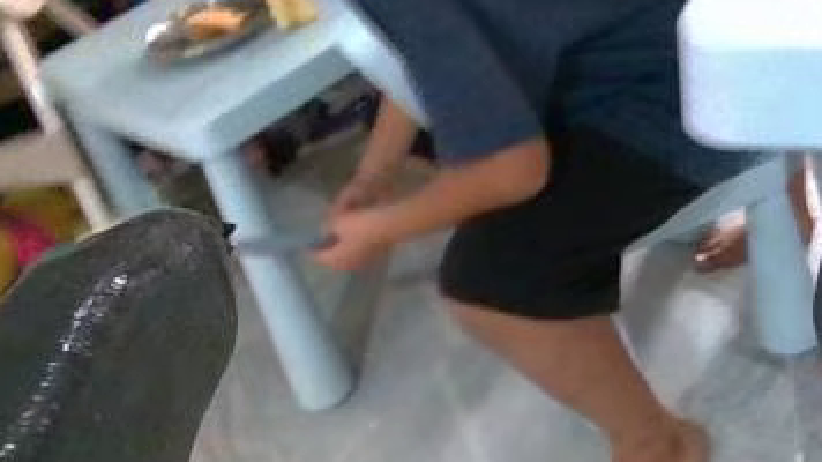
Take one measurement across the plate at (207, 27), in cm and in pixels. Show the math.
Physical size ≈ 16.4 cm
Opposite edges: (146, 42), (268, 14)
Apparent size = √((268 − 146)² + (42 − 14)²) = 125 px
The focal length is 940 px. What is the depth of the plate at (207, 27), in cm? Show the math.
Depth = focal length × physical size / apparent size = 940 × 16.4 / 125 = 123.3 cm
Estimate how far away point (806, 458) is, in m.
1.02
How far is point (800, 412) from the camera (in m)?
1.08
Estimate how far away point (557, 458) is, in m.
1.11
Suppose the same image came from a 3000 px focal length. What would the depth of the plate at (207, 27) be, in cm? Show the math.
Depth = focal length × physical size / apparent size = 3000 × 16.4 / 125 = 393.6 cm
